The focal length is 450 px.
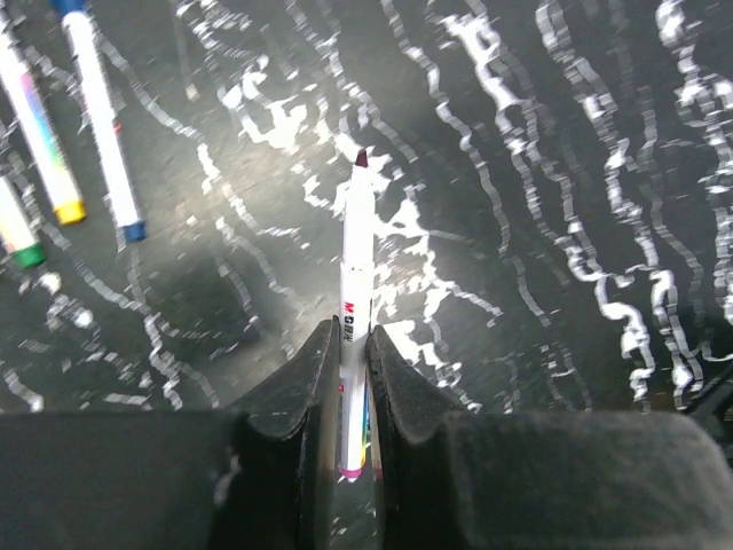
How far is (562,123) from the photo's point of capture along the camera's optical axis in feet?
0.947

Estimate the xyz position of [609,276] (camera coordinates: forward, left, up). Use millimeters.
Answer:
(310, -175, 1)

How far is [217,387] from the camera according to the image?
0.770ft

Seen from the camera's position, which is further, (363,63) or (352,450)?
(363,63)

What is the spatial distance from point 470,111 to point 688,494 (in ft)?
0.875

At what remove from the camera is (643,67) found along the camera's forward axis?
306 millimetres

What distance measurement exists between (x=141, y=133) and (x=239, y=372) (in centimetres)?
12.9

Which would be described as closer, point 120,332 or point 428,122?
point 120,332

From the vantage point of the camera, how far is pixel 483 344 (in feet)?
0.927

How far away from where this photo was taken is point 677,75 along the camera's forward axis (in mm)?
316

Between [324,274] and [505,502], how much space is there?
220 mm

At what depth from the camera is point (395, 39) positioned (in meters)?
0.250

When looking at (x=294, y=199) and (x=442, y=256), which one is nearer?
(x=294, y=199)

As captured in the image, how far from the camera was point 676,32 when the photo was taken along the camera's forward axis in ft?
1.025

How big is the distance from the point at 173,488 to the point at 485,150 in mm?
274

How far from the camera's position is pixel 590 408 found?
0.314 m

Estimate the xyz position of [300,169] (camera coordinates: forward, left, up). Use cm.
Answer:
(24.0, 3.1, 5.8)

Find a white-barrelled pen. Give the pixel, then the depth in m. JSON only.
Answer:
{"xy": [356, 258], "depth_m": 0.128}
